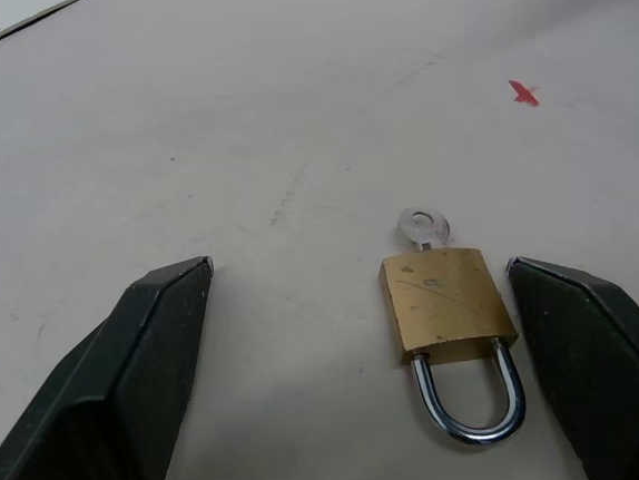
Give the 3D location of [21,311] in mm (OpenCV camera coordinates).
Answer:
(-69, 17, 101)

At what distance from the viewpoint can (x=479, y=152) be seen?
0.128 metres

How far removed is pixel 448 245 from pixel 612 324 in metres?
0.046

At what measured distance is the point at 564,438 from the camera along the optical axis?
78mm

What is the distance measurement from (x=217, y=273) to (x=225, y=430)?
0.037 m

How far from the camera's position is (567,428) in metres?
0.075

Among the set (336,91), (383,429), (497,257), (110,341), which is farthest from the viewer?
(336,91)

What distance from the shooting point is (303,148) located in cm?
13.1

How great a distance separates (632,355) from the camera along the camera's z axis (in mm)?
62

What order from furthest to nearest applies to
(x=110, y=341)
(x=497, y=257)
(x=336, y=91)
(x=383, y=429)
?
(x=336, y=91) > (x=497, y=257) > (x=383, y=429) > (x=110, y=341)

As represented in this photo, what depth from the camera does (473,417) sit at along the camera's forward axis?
8.6cm

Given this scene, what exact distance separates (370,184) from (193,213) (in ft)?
0.161

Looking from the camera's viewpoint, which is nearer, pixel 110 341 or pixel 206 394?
pixel 110 341

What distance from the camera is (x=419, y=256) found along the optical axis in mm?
98

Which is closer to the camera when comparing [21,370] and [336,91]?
[21,370]

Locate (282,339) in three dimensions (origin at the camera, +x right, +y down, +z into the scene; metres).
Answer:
(-0.008, 0.022, 0.096)

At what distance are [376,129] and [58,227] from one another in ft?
0.310

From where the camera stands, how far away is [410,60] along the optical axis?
15.8 centimetres

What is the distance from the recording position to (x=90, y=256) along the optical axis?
110 mm

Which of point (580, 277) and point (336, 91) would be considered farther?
point (336, 91)

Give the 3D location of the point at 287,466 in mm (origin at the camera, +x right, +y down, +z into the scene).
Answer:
(-6, 42, 80)

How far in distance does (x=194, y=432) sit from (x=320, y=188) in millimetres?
68

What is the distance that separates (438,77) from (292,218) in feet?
0.259
